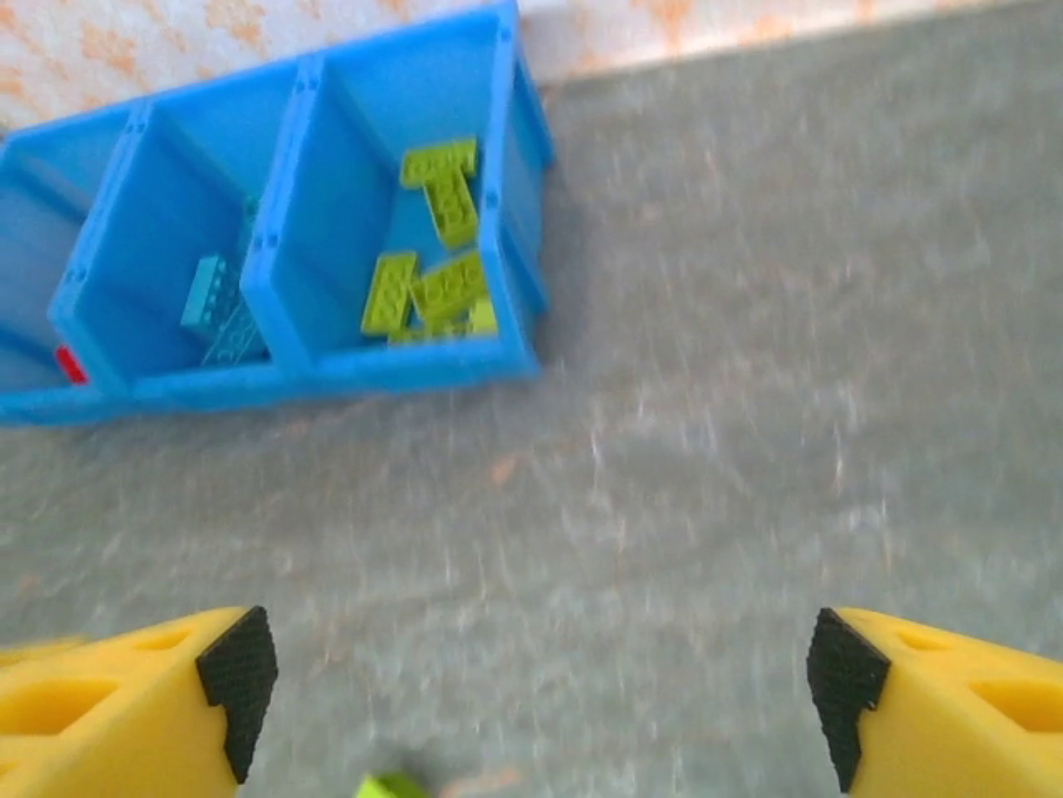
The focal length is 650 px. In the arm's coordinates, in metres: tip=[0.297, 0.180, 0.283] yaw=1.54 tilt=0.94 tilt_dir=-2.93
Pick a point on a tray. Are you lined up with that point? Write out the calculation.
Tray: pixel (333, 374)
Spot straight below the gripper: (709, 686)
Error right in the picture ≈ -0.206 m
Error up in the picture ≈ 0.179 m
Picture right, in the arm's axes = (cos(yaw), sin(yaw)) = (cos(1.54), sin(1.54)) = (0.031, 1.000)
Picture up, in the arm's axes = (-sin(yaw), cos(yaw)) = (-1.000, 0.031)
Move = error right × picture right + error up × picture up = -0.206 × (0.031, 1.000) + 0.179 × (-1.000, 0.031) = (-0.185, -0.200) m
Goal = tip + move = (0.297, 0.180) + (-0.185, -0.200) = (0.112, -0.020) m
Distance to move = √((-0.185)² + (-0.200)²) = 0.272 m
Lined up (within 0.02 m)? 0.272 ≥ 0.02, so no
